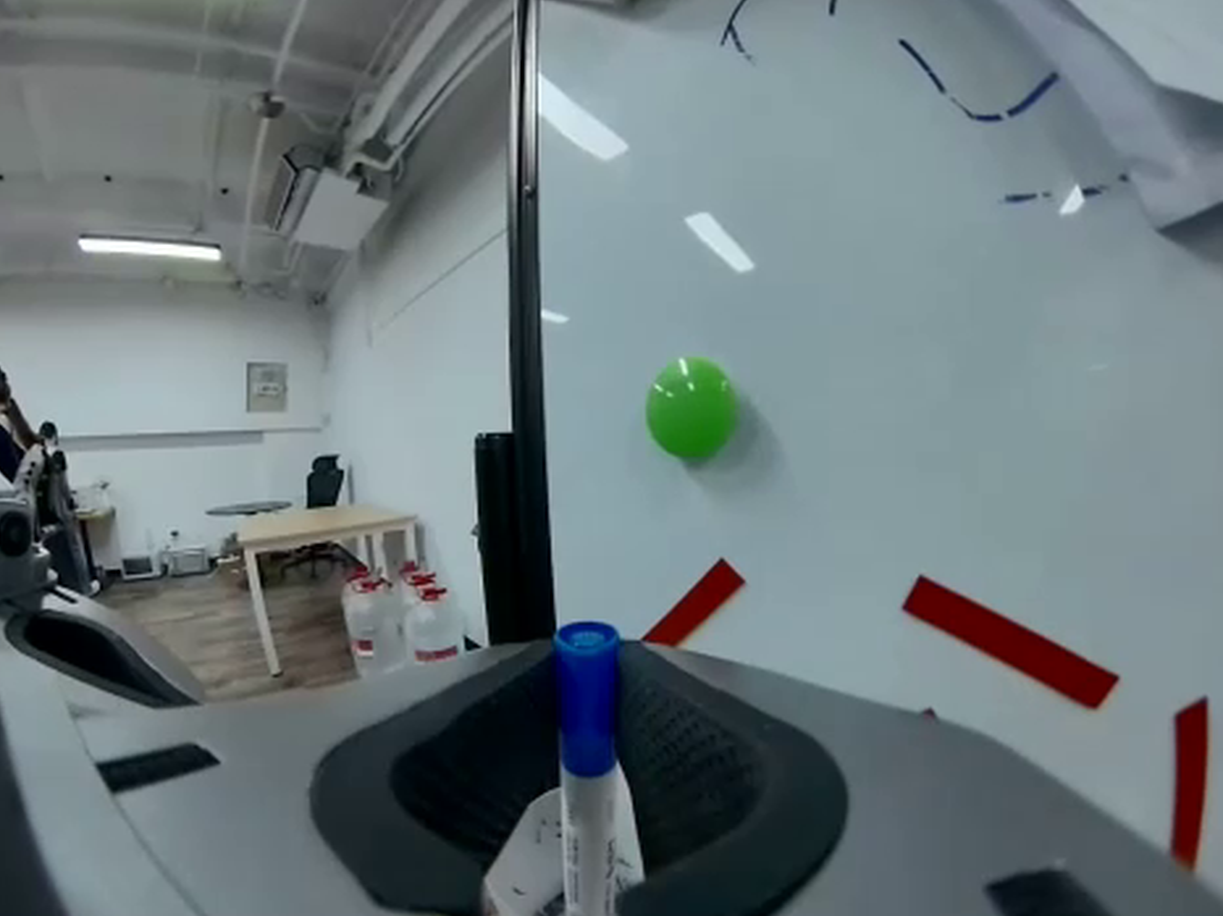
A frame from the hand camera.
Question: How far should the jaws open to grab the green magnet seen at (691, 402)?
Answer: 1.0 inches or so.

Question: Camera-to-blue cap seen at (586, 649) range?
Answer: 3.9 inches.

